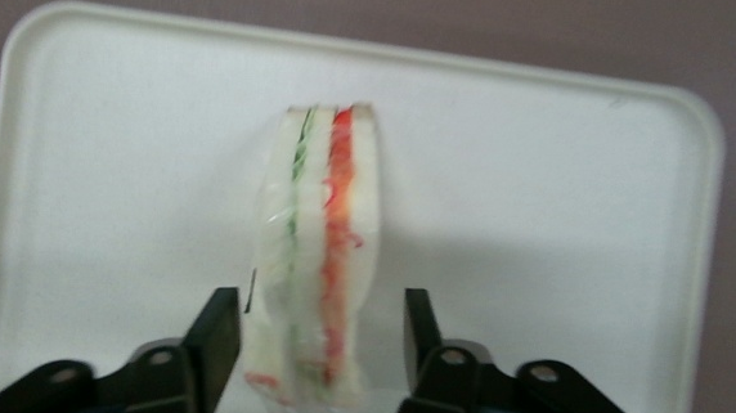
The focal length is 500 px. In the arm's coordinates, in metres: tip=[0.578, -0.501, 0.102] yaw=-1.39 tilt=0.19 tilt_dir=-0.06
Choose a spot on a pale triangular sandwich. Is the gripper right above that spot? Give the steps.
Pale triangular sandwich: pixel (313, 266)
Spot straight below the gripper: (326, 282)
Error right in the image: about -0.005 m
Error up in the image: about 0.007 m
Image right, in the arm's axes = (cos(yaw), sin(yaw)) = (cos(-1.39), sin(-1.39)) = (0.180, -0.984)
Image up, in the arm's axes = (-sin(yaw), cos(yaw)) = (0.984, 0.180)
Move = error right * image right + error up * image up = -0.005 * (0.180, -0.984) + 0.007 * (0.984, 0.180) = (0.006, 0.006) m
Target = tip + move = (0.578, -0.501) + (0.006, 0.006) = (0.584, -0.495) m
Length of the move = sqrt(0.006^2 + 0.006^2) = 0.008 m
Lined up (within 0.02 m)? 0.008 < 0.02, so yes
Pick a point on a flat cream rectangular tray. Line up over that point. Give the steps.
Flat cream rectangular tray: pixel (551, 221)
Spot straight below the gripper: (326, 282)
Error right in the image: about 0.119 m
Error up in the image: about 0.014 m
Image right, in the arm's axes = (cos(yaw), sin(yaw)) = (cos(-1.39), sin(-1.39)) = (0.180, -0.984)
Image up, in the arm's axes = (-sin(yaw), cos(yaw)) = (0.984, 0.180)
Move = error right * image right + error up * image up = 0.119 * (0.180, -0.984) + 0.014 * (0.984, 0.180) = (0.035, -0.115) m
Target = tip + move = (0.578, -0.501) + (0.035, -0.115) = (0.613, -0.616) m
Length of the move = sqrt(0.035^2 + (-0.115)^2) = 0.120 m
Lined up before the move (within 0.02 m)? 0.120 >= 0.02, so no
